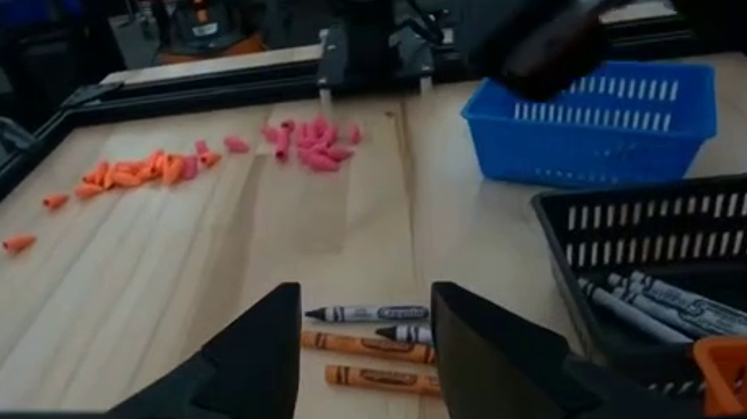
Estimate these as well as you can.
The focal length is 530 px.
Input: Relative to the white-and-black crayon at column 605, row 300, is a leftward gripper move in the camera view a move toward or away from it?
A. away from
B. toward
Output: A.
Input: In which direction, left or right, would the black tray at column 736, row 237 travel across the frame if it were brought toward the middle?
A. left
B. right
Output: A.
